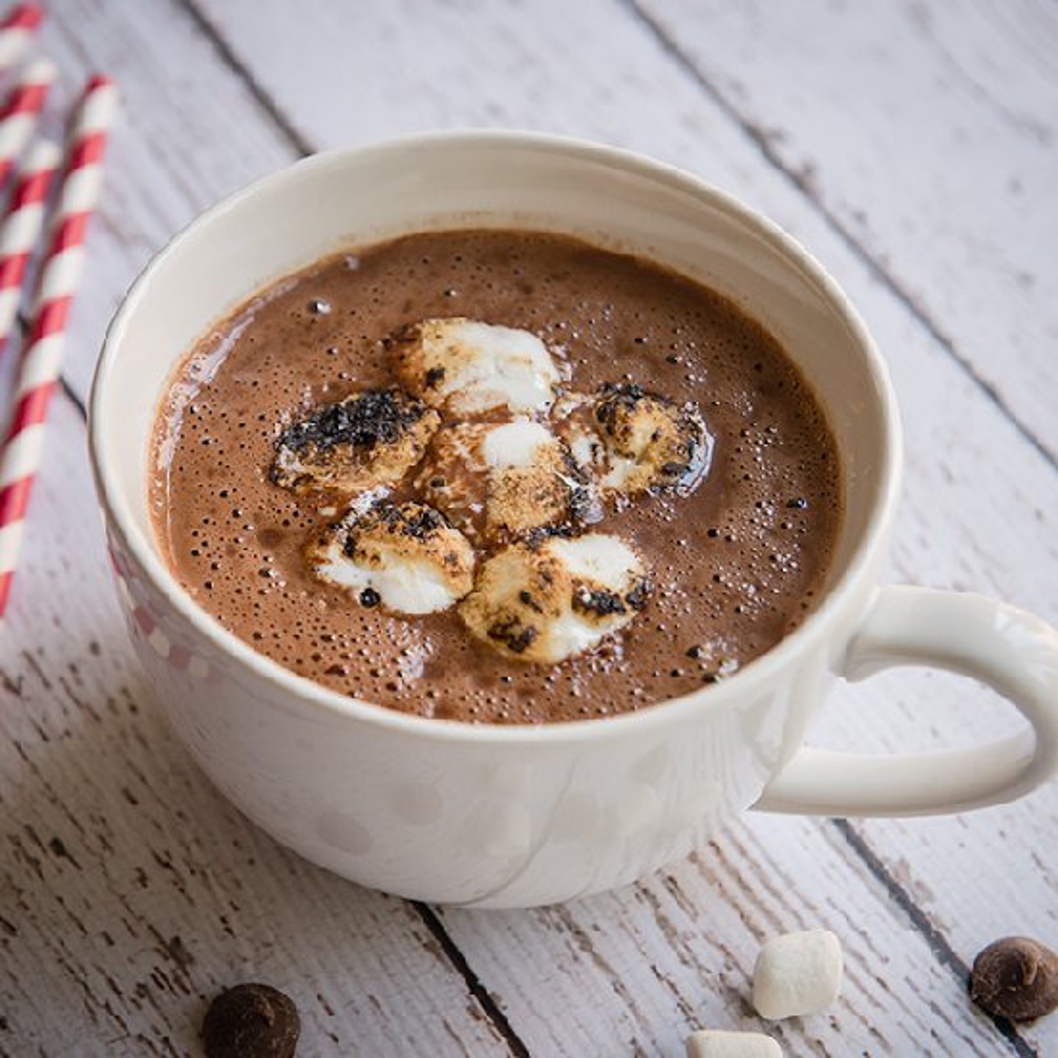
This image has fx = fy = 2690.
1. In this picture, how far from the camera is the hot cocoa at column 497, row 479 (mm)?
367
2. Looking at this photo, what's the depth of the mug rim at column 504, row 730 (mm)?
322
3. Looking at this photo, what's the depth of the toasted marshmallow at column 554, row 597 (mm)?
352
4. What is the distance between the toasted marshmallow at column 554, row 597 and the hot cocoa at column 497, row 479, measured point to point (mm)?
23
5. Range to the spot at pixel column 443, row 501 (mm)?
366
